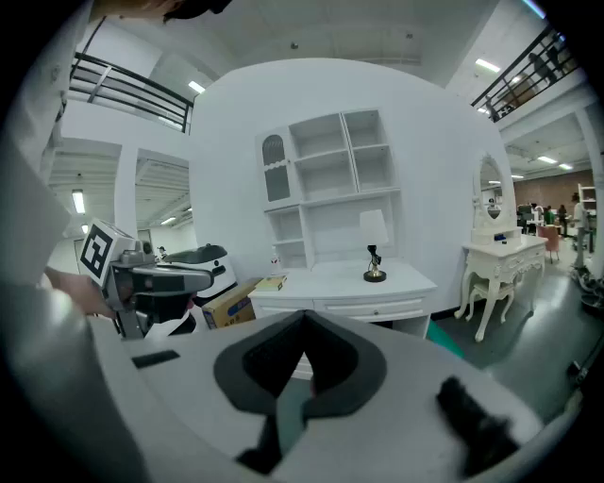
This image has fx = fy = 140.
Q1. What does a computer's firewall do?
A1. filters network traffic

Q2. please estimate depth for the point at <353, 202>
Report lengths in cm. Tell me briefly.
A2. The camera is separated from the point at <353, 202> by 113.7 centimetres.

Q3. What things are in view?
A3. desk, shelves, lamp, vanity, stool, cardboard box, gripper

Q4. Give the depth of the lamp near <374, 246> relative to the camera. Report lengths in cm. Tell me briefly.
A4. Along the camera's viewing axis, the lamp near <374, 246> is 73.8 centimetres out.

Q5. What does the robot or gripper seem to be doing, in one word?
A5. Grasping

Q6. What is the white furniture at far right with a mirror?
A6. a vanity table

